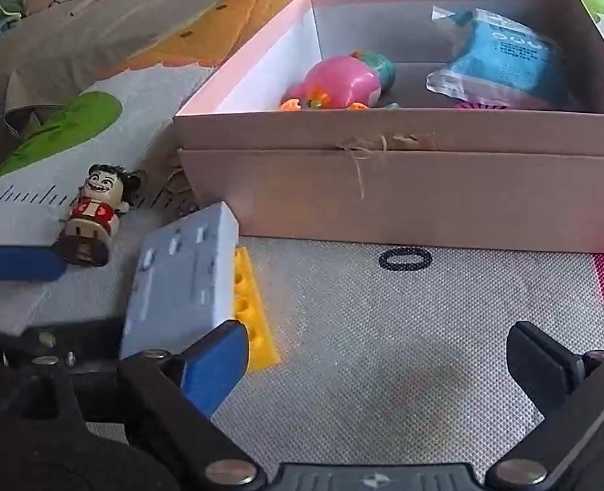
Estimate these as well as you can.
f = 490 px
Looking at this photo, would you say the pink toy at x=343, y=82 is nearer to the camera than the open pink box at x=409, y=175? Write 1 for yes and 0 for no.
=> 0
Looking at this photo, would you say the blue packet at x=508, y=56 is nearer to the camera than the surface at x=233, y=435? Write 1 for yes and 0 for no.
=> 0
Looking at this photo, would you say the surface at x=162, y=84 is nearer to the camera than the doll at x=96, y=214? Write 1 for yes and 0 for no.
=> 0
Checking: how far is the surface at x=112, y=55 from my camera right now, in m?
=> 1.012 metres.
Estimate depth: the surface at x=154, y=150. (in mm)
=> 339 millimetres.
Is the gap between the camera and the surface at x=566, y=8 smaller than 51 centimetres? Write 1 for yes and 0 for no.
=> 1
